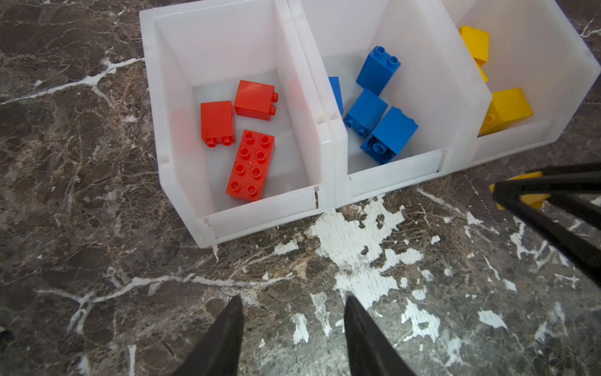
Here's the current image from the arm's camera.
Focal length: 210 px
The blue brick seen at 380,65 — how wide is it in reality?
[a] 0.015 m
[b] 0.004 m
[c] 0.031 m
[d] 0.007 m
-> [c]
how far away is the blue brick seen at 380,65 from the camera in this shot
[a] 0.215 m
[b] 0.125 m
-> [a]
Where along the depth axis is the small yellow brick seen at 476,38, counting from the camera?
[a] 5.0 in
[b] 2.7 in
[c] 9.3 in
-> [c]
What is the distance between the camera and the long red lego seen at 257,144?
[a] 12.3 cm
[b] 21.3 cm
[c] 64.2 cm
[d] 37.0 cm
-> [b]
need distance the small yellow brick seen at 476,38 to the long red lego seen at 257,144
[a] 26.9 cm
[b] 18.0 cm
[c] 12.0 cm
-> [a]
